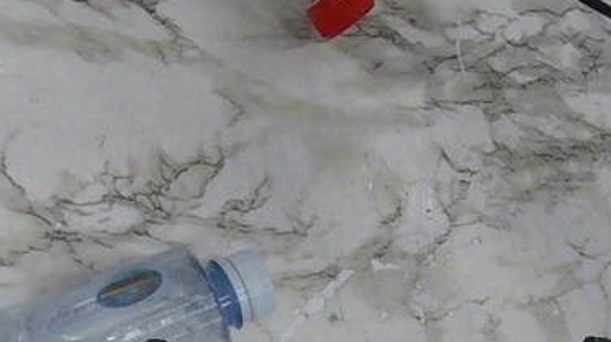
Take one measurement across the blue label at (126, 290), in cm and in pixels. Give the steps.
Actual size: about 2.9 cm
Edge pixels: (99, 302), (161, 275)
Apparent size = sqrt((161 - 99)^2 + (302 - 275)^2) = 68 px
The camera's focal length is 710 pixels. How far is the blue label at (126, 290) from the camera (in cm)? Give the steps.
Depth = focal length * actual size / apparent size = 710 * 2.9 / 68 = 30.3 cm
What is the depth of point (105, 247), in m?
0.322
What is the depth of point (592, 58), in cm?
47.8
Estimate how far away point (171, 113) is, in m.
0.337
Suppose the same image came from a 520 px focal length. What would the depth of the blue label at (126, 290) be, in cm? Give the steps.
Depth = focal length * actual size / apparent size = 520 * 2.9 / 68 = 22.2 cm
